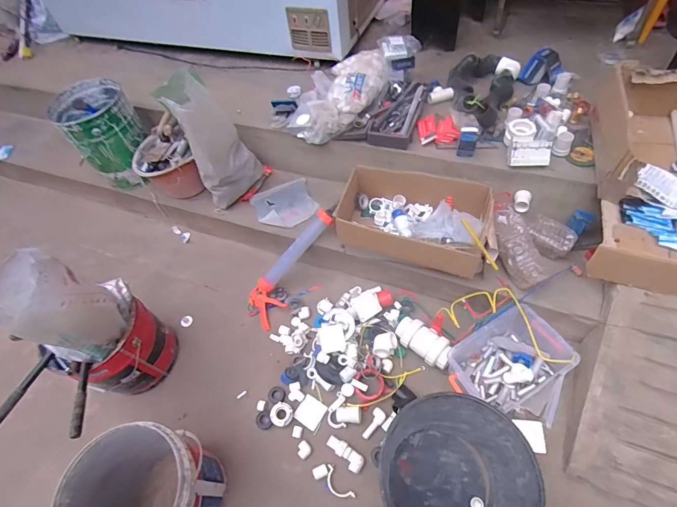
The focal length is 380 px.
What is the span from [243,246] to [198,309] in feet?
1.137

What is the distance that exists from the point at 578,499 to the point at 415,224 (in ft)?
2.920

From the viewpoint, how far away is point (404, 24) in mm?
1759

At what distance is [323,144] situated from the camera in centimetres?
137.1

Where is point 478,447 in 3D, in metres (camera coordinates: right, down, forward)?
(0.410, 0.568, 1.116)

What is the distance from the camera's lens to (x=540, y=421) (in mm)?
1131

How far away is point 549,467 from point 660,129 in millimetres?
1084

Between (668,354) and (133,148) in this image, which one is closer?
(668,354)

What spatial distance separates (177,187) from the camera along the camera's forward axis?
1.605 metres

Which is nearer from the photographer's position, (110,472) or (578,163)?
(110,472)

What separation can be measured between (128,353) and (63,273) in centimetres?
39.0

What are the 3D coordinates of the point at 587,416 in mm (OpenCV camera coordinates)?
(706, 462, 1078)

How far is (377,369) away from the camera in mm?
1232

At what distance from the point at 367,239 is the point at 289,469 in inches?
30.48

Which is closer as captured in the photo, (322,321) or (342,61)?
(322,321)

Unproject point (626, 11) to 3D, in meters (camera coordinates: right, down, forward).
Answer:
(1.230, -1.035, 1.629)

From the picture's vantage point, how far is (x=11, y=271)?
0.856m

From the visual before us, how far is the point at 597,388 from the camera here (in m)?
1.075

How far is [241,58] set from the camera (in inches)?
60.76

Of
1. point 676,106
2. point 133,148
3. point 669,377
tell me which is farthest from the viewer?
point 133,148

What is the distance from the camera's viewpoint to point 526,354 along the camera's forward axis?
1179mm

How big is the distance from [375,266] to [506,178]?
55.3 centimetres

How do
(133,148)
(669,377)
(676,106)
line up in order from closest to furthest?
(669,377) → (676,106) → (133,148)
